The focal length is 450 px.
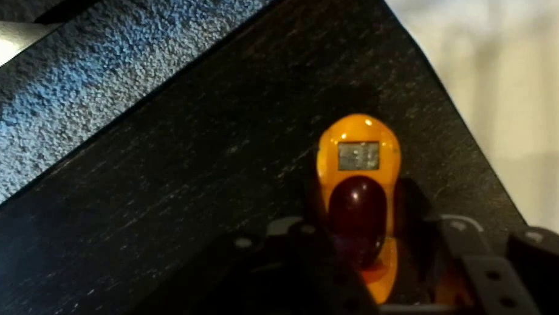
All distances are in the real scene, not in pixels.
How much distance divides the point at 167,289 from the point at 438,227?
3.04 inches

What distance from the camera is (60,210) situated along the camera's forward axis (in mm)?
211

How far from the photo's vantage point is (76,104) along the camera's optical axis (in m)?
0.588

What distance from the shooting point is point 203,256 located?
0.375 feet

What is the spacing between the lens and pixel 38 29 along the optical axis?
1.504 feet

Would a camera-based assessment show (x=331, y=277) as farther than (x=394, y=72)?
No

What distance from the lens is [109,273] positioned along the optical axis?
0.716 feet

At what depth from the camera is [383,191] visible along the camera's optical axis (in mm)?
159

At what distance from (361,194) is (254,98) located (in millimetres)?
65

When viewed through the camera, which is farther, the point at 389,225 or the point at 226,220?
the point at 226,220

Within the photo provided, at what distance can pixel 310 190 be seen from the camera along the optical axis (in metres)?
0.156

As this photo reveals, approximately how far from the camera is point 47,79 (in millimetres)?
583

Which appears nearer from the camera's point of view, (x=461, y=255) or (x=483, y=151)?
(x=461, y=255)

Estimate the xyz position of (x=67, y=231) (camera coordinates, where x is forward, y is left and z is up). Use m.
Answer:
(0.214, 0.102, -0.035)

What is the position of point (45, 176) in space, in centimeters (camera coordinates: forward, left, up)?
(20.8, 10.9, -0.9)

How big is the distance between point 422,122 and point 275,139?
6.3 cm

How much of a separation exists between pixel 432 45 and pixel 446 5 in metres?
0.016

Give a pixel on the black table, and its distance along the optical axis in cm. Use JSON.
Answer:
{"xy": [129, 216], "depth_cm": 21.0}
